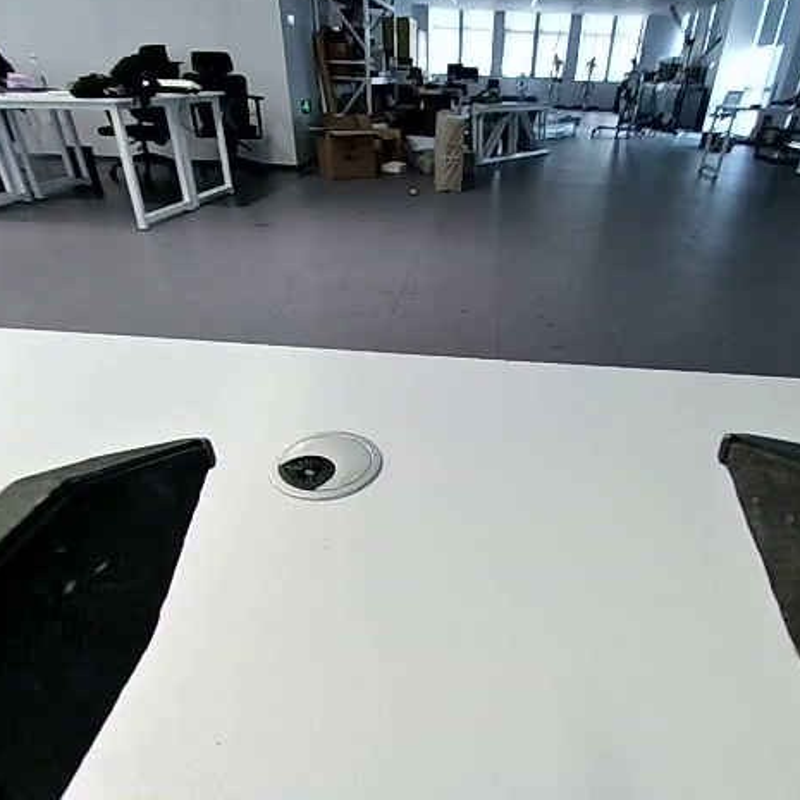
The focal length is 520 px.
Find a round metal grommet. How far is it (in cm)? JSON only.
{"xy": [327, 465], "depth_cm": 28.8}
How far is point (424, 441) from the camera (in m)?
0.311
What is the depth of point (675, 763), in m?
0.172
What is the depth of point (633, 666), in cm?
20.1
